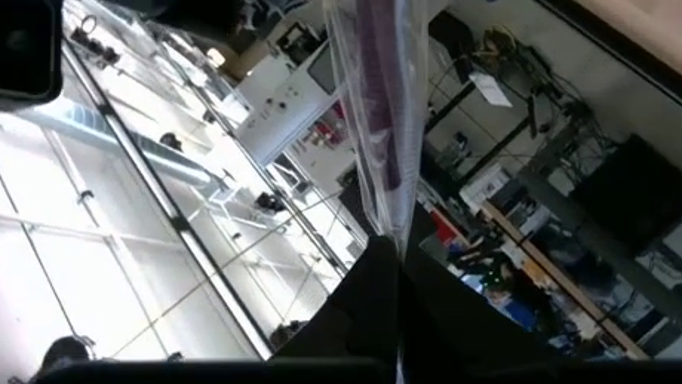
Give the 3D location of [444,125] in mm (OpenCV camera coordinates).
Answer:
(794, -514, 3669)

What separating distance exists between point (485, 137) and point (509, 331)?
11.859 feet

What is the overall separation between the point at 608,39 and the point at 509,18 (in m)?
2.47

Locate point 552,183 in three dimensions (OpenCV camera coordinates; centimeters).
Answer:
(132.2, -5.6, 297.0)

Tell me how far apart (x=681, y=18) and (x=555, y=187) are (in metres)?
2.68

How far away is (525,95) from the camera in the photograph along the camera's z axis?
322.7cm

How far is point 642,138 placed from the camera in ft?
8.28

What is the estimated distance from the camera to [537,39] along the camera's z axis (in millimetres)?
2654

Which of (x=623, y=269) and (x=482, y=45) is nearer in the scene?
(x=623, y=269)

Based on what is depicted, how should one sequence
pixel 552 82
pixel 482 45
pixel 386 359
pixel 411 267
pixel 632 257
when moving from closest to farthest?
pixel 386 359 → pixel 411 267 → pixel 632 257 → pixel 552 82 → pixel 482 45

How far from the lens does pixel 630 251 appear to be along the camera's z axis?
8.222 feet

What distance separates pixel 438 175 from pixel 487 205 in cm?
48.4

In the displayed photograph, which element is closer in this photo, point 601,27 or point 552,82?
point 601,27

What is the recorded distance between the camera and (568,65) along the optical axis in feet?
8.51

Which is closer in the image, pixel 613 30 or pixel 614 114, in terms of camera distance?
pixel 613 30

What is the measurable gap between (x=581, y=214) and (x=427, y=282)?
9.364 ft

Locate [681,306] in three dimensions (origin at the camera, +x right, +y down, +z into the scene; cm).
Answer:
(183.4, 61.6, 254.9)

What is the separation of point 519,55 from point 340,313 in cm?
321.0

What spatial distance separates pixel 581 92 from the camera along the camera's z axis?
2707mm

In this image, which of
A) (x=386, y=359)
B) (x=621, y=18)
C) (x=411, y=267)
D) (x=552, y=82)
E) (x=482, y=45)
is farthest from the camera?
(x=482, y=45)

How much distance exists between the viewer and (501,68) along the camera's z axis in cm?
319.2

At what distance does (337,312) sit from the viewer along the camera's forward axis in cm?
7.2

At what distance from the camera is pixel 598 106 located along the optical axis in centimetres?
265.2
